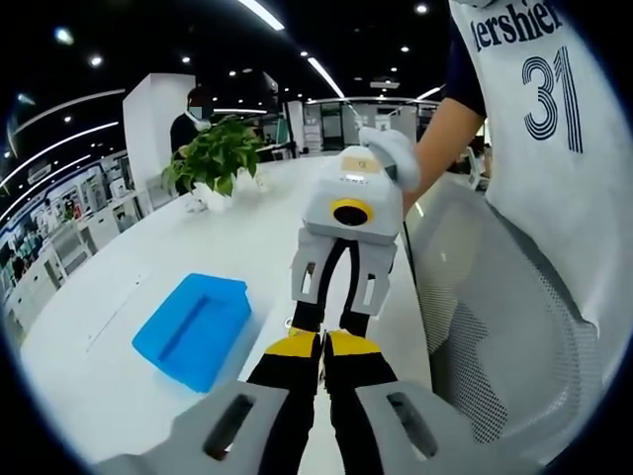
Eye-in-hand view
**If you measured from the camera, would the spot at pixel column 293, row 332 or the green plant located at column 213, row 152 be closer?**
the spot at pixel column 293, row 332

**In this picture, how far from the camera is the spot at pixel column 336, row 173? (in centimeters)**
about 12.2 centimeters

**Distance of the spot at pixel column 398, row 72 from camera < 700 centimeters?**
yes

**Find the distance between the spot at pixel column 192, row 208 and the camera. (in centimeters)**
about 75.8 centimeters

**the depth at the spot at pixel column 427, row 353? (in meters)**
about 0.209 meters

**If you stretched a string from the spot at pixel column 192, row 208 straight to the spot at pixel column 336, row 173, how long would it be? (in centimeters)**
about 84.5 centimeters

